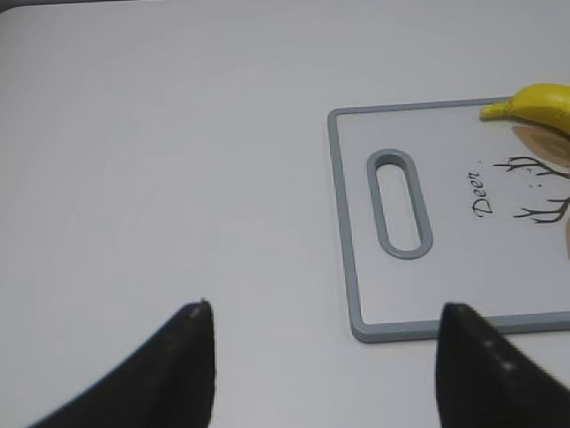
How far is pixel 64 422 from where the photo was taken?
0.077 metres

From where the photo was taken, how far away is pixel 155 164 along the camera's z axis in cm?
50.6

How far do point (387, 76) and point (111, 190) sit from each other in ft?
0.924

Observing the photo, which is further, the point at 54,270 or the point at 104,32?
the point at 104,32

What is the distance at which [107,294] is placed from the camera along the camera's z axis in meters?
0.423

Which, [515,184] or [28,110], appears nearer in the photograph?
[515,184]

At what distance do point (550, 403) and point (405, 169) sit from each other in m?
0.398

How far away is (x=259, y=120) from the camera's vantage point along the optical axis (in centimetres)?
53.0

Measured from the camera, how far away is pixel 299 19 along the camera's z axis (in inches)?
25.00

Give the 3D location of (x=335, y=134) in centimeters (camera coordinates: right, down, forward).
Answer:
(4.5, -7.1, 50.3)

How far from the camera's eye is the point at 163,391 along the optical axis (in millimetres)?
87

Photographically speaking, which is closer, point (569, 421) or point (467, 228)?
point (569, 421)

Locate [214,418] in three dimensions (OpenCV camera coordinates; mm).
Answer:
(-43, 125, 357)

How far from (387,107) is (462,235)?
156 mm

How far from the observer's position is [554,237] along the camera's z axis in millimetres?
409

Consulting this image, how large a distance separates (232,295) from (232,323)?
2.2cm

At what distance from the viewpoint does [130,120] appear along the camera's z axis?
1.797 ft

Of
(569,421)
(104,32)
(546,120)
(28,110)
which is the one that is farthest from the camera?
(104,32)

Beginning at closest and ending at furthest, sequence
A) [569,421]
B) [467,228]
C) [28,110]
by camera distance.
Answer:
[569,421]
[467,228]
[28,110]

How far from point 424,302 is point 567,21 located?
1.275 feet

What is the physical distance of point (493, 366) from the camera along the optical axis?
0.090m

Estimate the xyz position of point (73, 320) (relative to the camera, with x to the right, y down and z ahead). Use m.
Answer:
(-0.148, 0.074, 0.412)

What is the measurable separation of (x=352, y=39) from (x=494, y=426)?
560 mm
